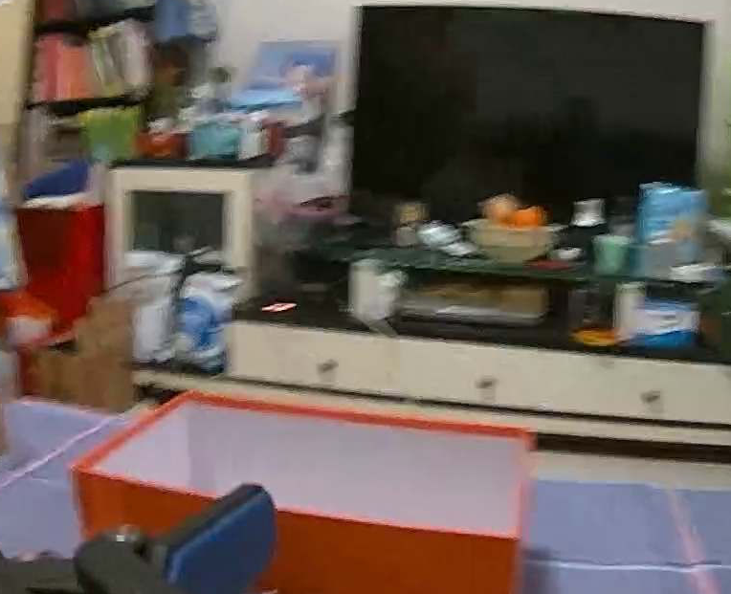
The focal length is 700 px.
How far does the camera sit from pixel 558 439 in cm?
172.0

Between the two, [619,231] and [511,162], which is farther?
[511,162]

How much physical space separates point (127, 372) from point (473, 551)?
1732mm

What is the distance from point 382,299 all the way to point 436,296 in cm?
14.8

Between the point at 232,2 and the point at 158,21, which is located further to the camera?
the point at 232,2

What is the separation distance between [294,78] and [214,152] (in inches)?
21.37

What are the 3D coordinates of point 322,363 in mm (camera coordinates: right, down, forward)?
(-110, 166, 1817)

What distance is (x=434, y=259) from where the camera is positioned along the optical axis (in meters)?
1.802

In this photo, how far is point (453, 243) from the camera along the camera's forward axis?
6.111ft

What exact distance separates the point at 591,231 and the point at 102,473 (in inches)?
61.07

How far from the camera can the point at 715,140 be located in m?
2.029

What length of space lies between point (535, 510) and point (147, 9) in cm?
217.4

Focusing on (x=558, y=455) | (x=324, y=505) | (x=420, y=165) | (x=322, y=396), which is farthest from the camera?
(x=420, y=165)

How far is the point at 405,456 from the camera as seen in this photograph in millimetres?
538

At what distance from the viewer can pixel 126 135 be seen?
224.4cm

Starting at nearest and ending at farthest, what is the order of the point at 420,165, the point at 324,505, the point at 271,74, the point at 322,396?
the point at 324,505
the point at 322,396
the point at 420,165
the point at 271,74

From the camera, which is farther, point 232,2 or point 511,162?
point 232,2

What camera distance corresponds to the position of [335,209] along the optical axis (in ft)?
6.681

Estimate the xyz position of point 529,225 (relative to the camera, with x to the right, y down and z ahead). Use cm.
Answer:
(41.4, -18.4, 177.5)

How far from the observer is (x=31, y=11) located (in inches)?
91.52

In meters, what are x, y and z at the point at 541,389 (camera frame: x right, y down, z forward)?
(0.421, 0.225, 1.677)

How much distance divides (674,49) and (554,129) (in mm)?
404

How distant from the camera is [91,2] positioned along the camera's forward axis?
2.240 metres
